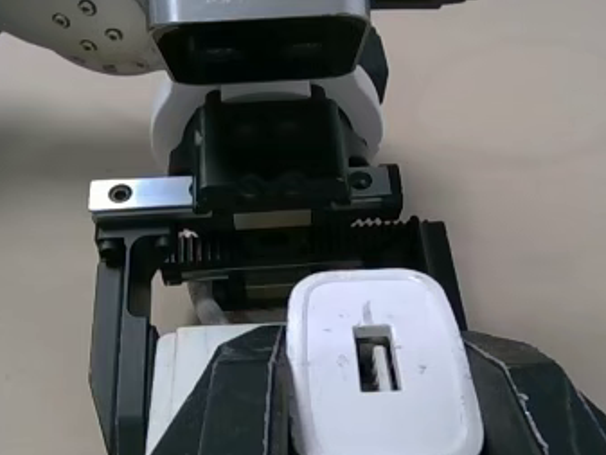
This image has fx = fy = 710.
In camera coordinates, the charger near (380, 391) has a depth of 83 mm.
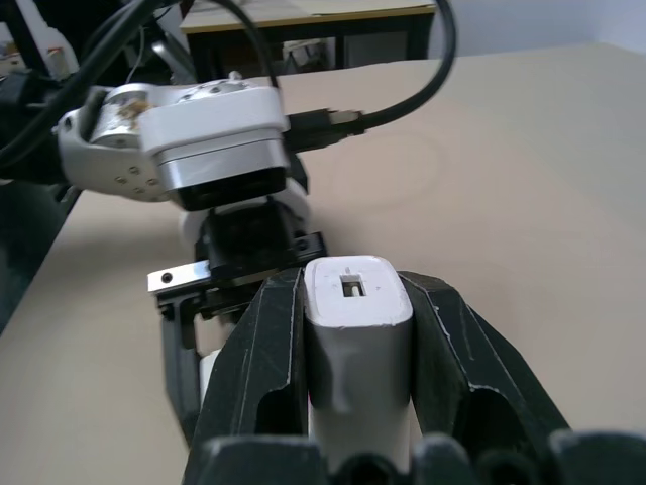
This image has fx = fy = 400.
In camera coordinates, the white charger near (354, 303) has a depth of 81 mm.
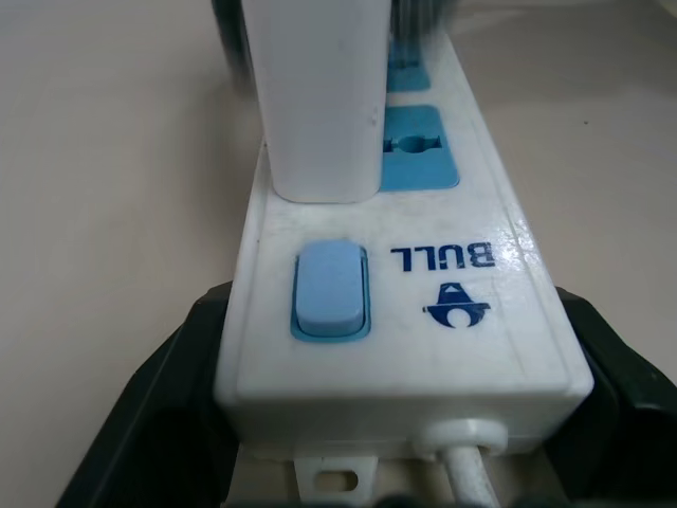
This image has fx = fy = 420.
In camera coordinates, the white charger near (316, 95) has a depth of 68 mm.
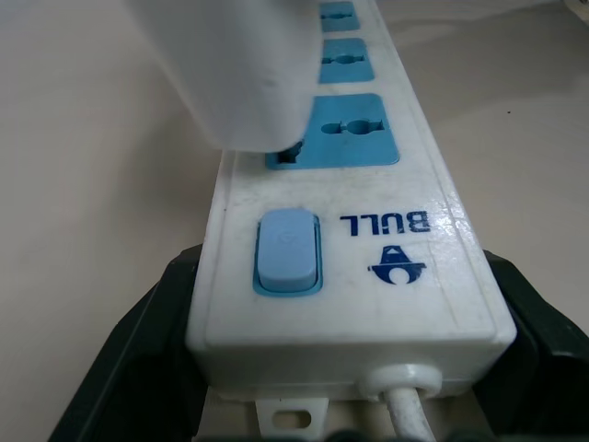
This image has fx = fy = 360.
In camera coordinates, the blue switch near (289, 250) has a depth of 68 mm.
